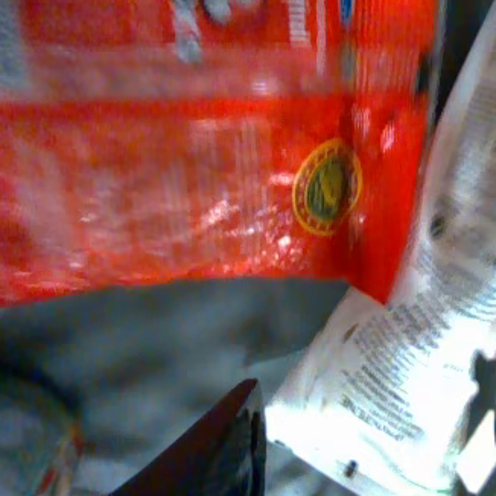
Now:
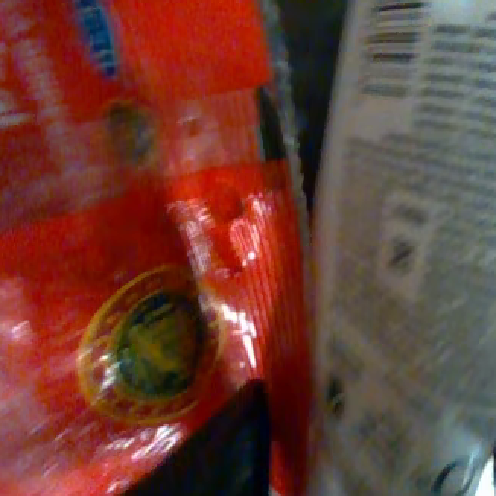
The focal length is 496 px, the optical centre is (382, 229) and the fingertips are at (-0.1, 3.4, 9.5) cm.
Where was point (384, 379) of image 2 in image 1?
[475, 210]
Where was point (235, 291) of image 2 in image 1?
[377, 166]
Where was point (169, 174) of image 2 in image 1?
[360, 88]
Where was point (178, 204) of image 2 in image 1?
[360, 107]
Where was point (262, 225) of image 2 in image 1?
[402, 131]
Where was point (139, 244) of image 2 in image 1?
[334, 125]
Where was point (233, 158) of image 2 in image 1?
[397, 87]
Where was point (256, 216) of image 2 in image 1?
[400, 124]
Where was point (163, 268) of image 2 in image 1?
[340, 142]
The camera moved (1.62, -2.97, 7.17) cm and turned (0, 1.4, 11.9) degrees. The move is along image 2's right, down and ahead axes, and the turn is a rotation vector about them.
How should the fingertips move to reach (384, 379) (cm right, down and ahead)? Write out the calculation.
Match in image 1: (475, 210)
Lens distortion: small
Corrected for the turn = (475, 210) rotated by (0, -1.4, -11.9) degrees = (457, 193)
Parallax in y = 193 - 379 = -186 px
Pixels from centre = 193 - 229 = -36 px
Depth = (focal length * move down - pixels from centre * move ahead) / parallax = (496 * (-2.97) - (-36) * 7.17) / (-186) = (-1473.12 - (-258.12)) / (-186) = -1215 / (-186) = 6.5 cm
Right of the camera = (x - centre x) * depth / focal length = (384 - 382) * 6.5 / 496 = 0.0 cm
Down from the camera = (y - centre y) * depth / focal length = (379 - 229) * 6.5 / 496 = 2.0 cm
Offset = (right, down, depth) - fingertips = (0.0, 2.0, 6.5) - (-0.1, 3.4, 9.5) = (0.1, -1.4, -3.0) cm
Between the fingers? no
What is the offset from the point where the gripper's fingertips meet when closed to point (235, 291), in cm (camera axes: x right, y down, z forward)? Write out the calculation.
Match in image 1: (377, 166)
Lens distortion: small
Corrected for the turn = (377, 166) rotated by (0, -1.4, -11.9) degrees = (352, 170)
Parallax in y = 170 - 291 = -121 px
Pixels from centre = 170 - 229 = -59 px
Depth = (focal length * move down - pixels from centre * move ahead) / parallax = (496 * (-2.97) - (-59) * 7.17) / (-121) = (-1473.12 - (-423.03)) / (-121) = -1050.09 / (-121) = 8.7 cm
Right of the camera = (x - centre x) * depth / focal length = (235 - 382) * 8.7 / 496 = -2.6 cm
Down from the camera = (y - centre y) * depth / focal length = (291 - 229) * 8.7 / 496 = 1.1 cm
Offset = (right, down, depth) - fingertips = (-2.6, 1.1, 8.7) - (-0.1, 3.4, 9.5) = (-2.5, -2.3, -0.8) cm
Between the fingers? no
